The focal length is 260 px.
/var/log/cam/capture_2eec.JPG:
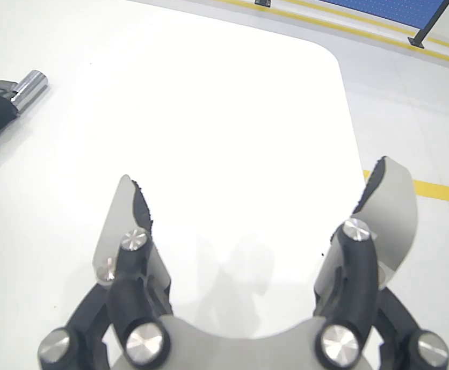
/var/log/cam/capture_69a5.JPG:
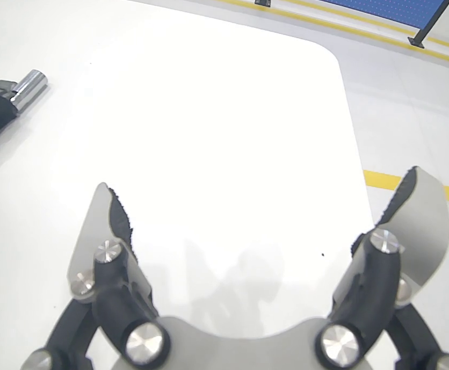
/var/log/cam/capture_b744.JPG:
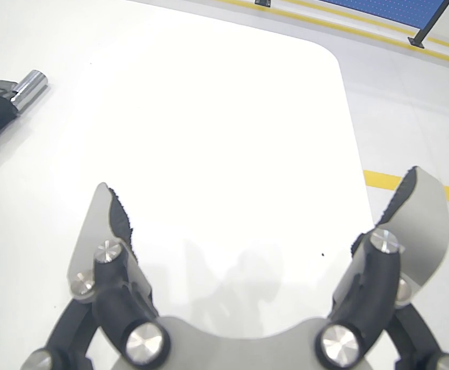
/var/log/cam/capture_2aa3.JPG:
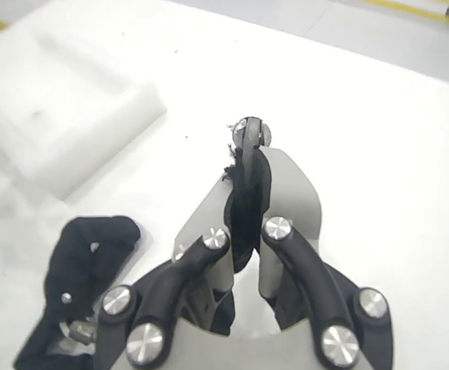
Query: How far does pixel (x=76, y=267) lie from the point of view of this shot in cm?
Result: Looking through the camera, pixel (x=76, y=267) is about 21.0 cm away.
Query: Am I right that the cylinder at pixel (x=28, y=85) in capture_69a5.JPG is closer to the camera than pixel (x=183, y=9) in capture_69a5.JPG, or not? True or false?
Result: true
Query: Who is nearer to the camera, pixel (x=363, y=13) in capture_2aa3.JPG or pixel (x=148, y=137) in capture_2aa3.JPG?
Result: Of pixel (x=363, y=13) in capture_2aa3.JPG and pixel (x=148, y=137) in capture_2aa3.JPG, nearest the camera position is pixel (x=148, y=137) in capture_2aa3.JPG.
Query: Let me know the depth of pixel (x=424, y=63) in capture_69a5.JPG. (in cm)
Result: The distance between the lens and pixel (x=424, y=63) in capture_69a5.JPG is 190.7 cm.
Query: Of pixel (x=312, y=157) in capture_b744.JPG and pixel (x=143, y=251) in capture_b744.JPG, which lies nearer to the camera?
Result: Between pixel (x=143, y=251) in capture_b744.JPG and pixel (x=312, y=157) in capture_b744.JPG, the nearer to the camera turns out to be pixel (x=143, y=251) in capture_b744.JPG.
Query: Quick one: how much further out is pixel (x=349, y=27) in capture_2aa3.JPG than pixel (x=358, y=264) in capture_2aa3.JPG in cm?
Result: The depth offset of pixel (x=349, y=27) in capture_2aa3.JPG relative to pixel (x=358, y=264) in capture_2aa3.JPG is 137.1 cm.
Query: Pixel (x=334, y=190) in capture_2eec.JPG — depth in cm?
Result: The camera's distance to pixel (x=334, y=190) in capture_2eec.JPG comes out to 25.7 cm.
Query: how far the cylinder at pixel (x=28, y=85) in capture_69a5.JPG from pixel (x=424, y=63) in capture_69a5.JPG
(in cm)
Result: The distance separating the cylinder at pixel (x=28, y=85) in capture_69a5.JPG and pixel (x=424, y=63) in capture_69a5.JPG is roughly 264.3 cm.
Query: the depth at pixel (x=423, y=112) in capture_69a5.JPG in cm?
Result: Relative to the camera, pixel (x=423, y=112) in capture_69a5.JPG sits at a depth of 156.2 cm.
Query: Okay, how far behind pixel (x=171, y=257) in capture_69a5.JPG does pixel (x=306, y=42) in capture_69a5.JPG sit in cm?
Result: Taking pixel (x=171, y=257) in capture_69a5.JPG as the reference, pixel (x=306, y=42) in capture_69a5.JPG is farther away by 18.8 cm.
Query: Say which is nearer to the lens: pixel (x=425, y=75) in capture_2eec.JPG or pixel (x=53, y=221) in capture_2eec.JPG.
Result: Looking at pixel (x=425, y=75) in capture_2eec.JPG and pixel (x=53, y=221) in capture_2eec.JPG, the camera sits closer to pixel (x=53, y=221) in capture_2eec.JPG.
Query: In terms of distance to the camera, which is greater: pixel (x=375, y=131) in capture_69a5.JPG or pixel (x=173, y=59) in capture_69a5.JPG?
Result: In terms of distance to the camera, between pixel (x=375, y=131) in capture_69a5.JPG and pixel (x=173, y=59) in capture_69a5.JPG the larger belongs to pixel (x=375, y=131) in capture_69a5.JPG.
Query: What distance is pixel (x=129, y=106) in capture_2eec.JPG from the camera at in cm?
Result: Along the camera's viewing axis, pixel (x=129, y=106) in capture_2eec.JPG is 28.5 cm out.
